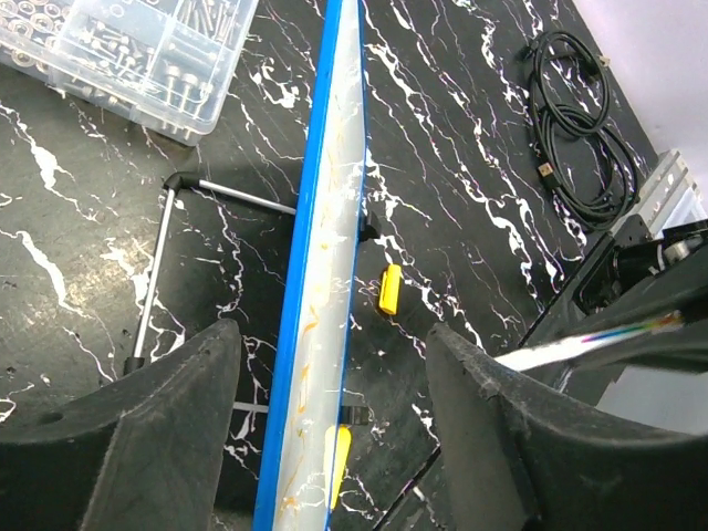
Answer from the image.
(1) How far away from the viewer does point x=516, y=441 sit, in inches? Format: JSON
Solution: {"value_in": 2.8}
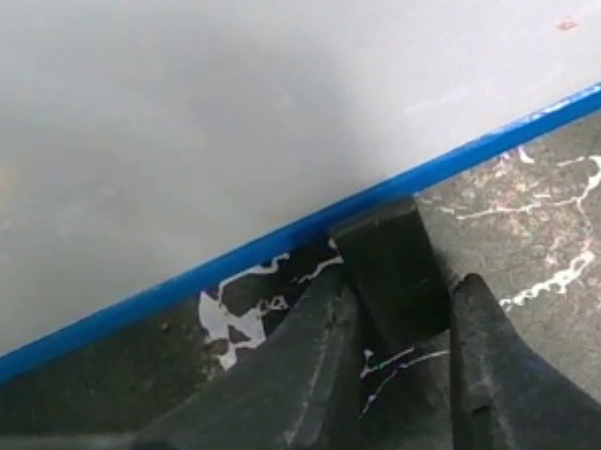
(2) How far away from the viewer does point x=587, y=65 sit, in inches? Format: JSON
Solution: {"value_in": 5.8}
